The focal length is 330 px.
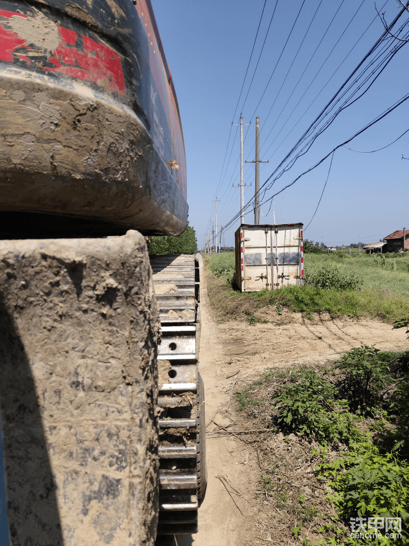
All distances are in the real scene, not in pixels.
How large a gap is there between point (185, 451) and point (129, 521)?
3.49 ft

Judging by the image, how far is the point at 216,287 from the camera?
15.4 m

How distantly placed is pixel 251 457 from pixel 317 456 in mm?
801

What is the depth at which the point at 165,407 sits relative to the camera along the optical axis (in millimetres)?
2314

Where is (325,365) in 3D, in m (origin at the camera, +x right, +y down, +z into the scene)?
(2.24, 1.71, 6.18)

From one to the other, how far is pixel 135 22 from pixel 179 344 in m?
2.02

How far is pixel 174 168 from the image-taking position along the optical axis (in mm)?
3246

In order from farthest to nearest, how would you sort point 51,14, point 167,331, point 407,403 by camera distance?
point 407,403 > point 167,331 > point 51,14

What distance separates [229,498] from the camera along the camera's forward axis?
364 centimetres

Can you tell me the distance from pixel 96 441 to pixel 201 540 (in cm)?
276

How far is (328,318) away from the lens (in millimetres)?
9320

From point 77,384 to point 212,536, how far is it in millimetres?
2928

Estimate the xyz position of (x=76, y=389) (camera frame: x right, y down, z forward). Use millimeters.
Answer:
(-467, 427, 1227)

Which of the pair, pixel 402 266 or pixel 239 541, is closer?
pixel 239 541

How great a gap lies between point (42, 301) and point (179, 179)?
10.0ft

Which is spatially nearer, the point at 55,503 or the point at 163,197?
the point at 55,503

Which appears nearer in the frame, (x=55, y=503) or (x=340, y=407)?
(x=55, y=503)

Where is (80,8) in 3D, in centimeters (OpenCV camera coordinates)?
(-56, -119, 151)

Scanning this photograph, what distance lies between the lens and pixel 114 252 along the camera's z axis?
3.76ft

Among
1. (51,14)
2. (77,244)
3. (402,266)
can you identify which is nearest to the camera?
(77,244)

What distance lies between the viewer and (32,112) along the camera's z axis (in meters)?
1.41

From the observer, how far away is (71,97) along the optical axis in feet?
4.81

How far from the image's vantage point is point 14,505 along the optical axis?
126 cm
